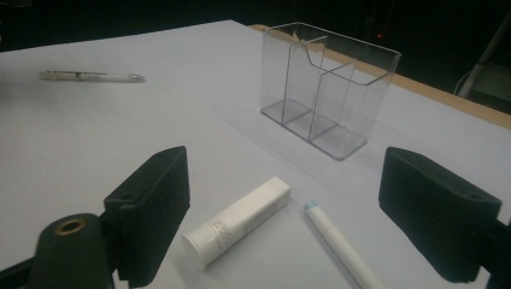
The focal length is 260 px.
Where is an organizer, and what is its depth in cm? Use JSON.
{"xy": [328, 87], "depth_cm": 24.1}
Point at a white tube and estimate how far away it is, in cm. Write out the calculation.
Position in the image: (238, 219)
Edge pixels: (190, 255), (283, 182)
Apparent size = √((283 − 190)² + (255 − 182)²) = 118 px
Physical size ≈ 8.8 cm
Depth = focal length × physical size / apparent size = 260 × 8.8 / 118 = 19.4 cm
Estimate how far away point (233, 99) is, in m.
0.36
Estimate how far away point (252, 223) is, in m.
0.19
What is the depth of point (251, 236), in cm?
19.8
